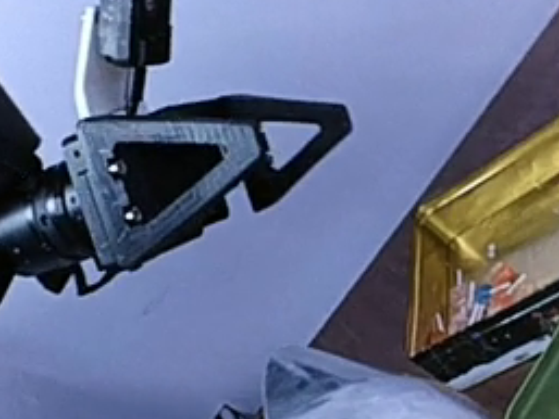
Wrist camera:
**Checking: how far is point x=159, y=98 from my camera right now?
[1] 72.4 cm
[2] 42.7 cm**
1

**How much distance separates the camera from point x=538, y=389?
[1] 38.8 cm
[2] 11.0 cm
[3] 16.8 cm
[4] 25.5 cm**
1

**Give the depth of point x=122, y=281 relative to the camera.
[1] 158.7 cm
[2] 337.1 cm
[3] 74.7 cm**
3

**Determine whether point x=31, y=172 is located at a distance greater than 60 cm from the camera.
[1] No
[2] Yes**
1

